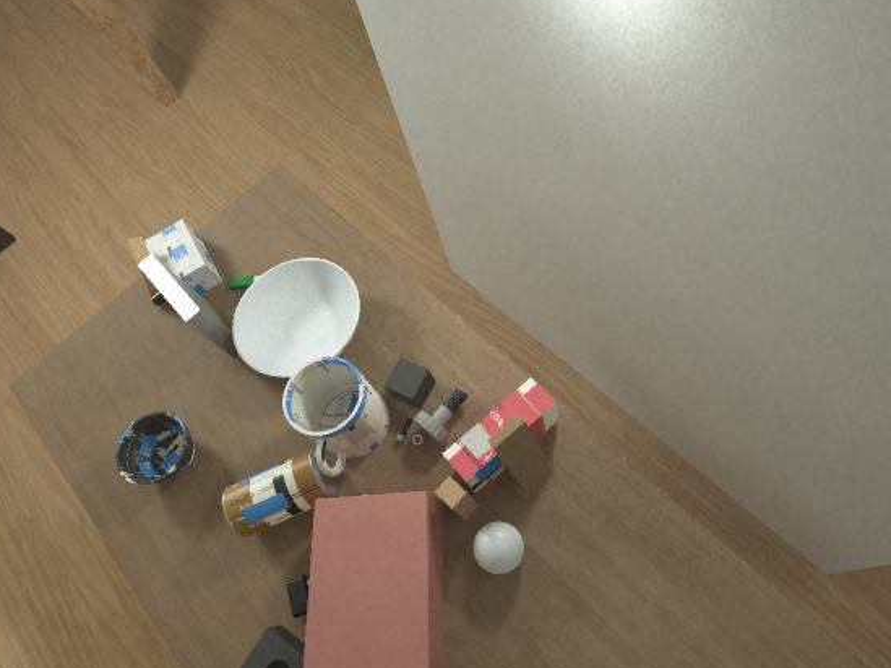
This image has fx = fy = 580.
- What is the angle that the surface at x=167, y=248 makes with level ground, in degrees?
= 0
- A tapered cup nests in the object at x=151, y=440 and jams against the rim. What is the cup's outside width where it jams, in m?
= 0.09
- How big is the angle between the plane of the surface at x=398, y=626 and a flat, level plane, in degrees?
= 0
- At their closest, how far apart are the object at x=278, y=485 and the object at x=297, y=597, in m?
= 0.07
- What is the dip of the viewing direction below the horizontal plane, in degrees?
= 61
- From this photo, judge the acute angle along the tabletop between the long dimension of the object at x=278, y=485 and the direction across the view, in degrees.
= 21
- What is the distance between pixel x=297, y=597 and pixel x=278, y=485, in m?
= 0.13
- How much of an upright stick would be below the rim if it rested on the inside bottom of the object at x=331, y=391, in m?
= 0.10
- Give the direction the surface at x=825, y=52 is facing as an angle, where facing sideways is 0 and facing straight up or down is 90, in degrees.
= 0
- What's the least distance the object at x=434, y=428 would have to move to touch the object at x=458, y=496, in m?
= 0.06
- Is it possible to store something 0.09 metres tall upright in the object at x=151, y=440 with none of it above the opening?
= No.
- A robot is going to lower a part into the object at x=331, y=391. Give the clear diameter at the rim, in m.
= 0.09
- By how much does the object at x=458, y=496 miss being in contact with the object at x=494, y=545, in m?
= 0.03
